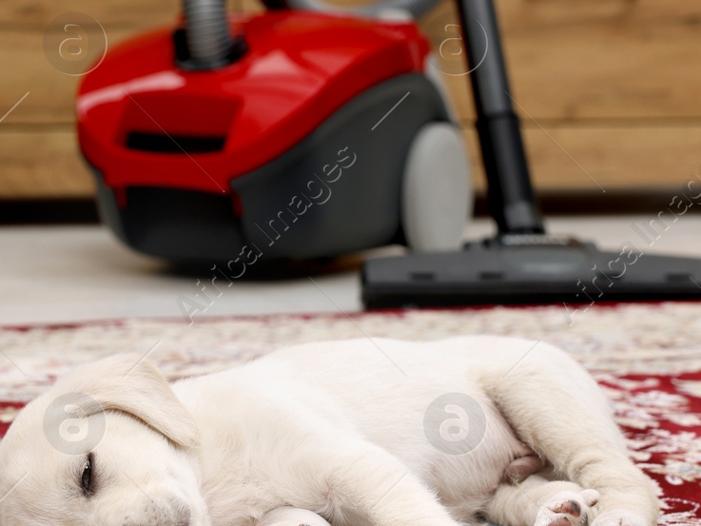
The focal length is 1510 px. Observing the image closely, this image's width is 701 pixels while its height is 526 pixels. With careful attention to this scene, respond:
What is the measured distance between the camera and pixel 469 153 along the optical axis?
9.70ft

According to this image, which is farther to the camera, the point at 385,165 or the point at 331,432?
the point at 385,165

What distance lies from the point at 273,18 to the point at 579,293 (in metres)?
0.71

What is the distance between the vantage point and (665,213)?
3428 mm

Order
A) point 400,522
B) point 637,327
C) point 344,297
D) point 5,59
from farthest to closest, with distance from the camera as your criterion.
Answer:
1. point 5,59
2. point 344,297
3. point 637,327
4. point 400,522

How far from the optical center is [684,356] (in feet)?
5.75

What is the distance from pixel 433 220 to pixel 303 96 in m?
0.36

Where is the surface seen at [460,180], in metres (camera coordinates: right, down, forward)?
(0.19, -0.14, 2.57)

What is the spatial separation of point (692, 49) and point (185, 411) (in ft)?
7.91

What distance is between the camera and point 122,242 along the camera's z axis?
2479 millimetres

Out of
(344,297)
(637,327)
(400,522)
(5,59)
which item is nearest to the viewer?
(400,522)

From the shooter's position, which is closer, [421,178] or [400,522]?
[400,522]

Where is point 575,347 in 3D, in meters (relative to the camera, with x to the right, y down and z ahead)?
(0.26, 0.10, 1.80)

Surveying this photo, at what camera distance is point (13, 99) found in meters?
2.91

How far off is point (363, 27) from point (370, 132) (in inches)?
6.9

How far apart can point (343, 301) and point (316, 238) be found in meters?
0.15

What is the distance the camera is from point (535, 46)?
10.2 ft

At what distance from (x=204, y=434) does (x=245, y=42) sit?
1.44m

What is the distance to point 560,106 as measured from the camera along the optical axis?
3137mm

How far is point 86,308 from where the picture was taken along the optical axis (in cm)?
218

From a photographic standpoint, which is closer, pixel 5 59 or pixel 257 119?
pixel 257 119

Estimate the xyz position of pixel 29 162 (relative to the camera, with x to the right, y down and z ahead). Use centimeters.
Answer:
(-63, -20, 295)

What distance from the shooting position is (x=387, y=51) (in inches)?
95.6
